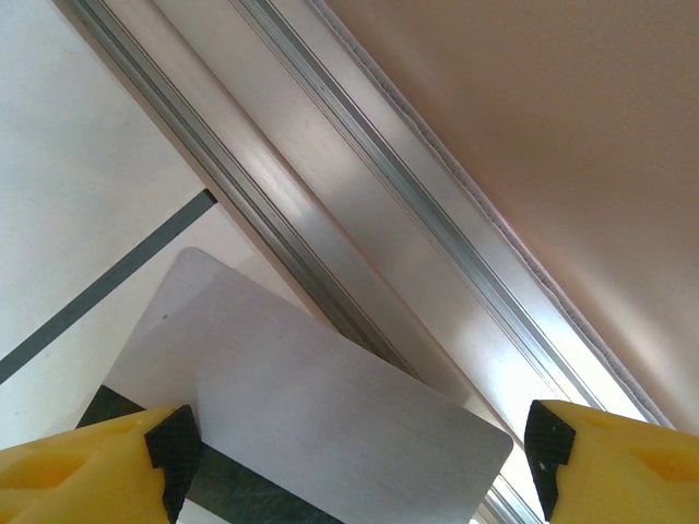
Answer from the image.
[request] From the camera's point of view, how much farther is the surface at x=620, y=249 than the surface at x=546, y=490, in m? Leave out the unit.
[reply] 0.051
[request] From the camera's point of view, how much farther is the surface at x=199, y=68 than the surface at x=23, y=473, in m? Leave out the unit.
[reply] 0.032
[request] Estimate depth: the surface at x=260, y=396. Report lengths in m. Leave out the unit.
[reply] 0.094
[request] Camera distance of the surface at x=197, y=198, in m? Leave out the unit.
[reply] 0.093
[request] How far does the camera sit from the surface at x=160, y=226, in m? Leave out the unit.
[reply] 0.092
